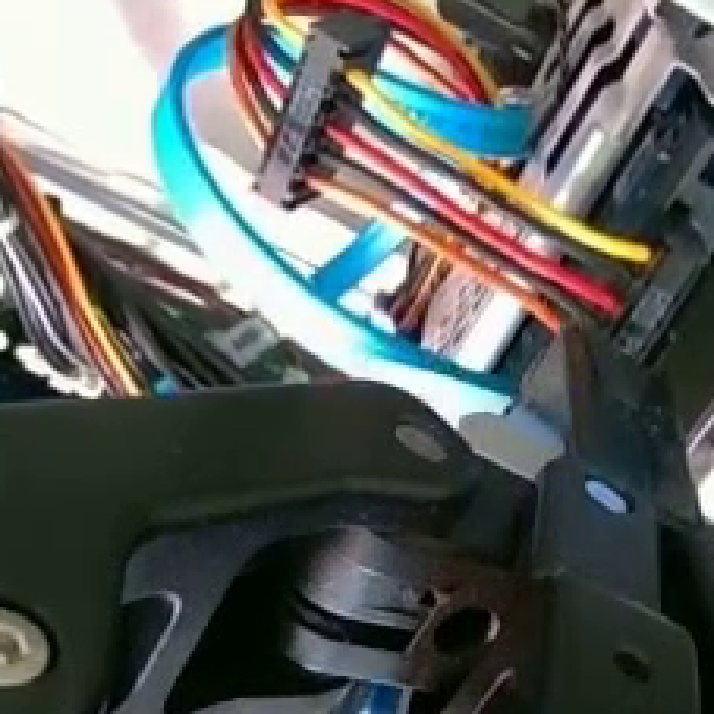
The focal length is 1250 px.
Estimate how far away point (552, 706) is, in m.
0.09
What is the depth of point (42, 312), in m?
0.26
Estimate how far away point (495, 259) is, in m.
0.16
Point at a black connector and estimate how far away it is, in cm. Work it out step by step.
Pixel: (344, 42)
Opposite edges: (277, 203), (359, 12)
Size in the image = √((359 - 277)² + (203 - 12)²) = 208 px
True size ≈ 2.6 cm
Distance from the camera = focal length × true size / size in the image = 1250 × 2.6 / 208 = 15.6 cm
